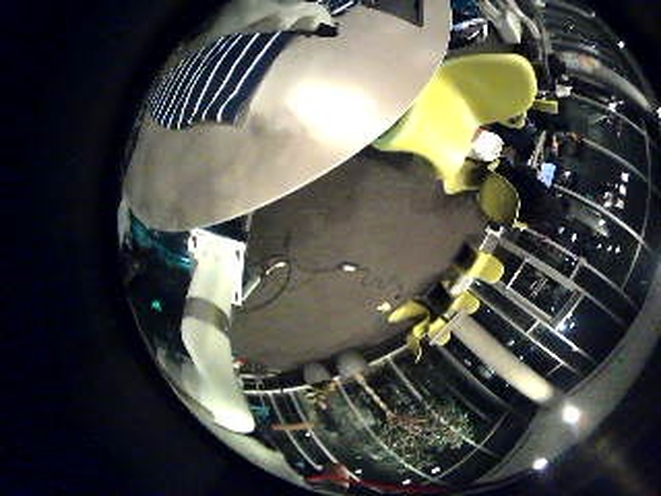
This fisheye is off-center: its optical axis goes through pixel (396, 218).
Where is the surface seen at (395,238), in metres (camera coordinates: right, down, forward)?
(-0.010, 0.197, 1.502)

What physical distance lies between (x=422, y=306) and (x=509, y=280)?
10.191 ft

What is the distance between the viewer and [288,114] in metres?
0.156

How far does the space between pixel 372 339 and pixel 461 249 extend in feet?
7.522

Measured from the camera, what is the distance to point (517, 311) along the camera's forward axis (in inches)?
129.95

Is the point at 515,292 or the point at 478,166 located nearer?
the point at 478,166

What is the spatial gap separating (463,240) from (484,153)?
163.8 cm

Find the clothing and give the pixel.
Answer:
[228,73]

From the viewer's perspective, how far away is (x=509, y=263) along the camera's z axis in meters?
3.745

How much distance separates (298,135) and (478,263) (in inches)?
106.76

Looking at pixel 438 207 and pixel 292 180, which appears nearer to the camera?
pixel 292 180

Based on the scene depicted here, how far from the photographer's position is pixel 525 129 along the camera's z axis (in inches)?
50.31

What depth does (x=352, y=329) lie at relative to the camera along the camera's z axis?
5.955 ft

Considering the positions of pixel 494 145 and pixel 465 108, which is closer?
pixel 465 108

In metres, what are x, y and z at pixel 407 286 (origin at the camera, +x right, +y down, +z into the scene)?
(0.161, 0.957, 2.081)

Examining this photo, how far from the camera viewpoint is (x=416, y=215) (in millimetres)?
1531

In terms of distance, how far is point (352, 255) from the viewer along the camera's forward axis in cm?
128.6

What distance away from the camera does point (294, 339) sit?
4.258 ft
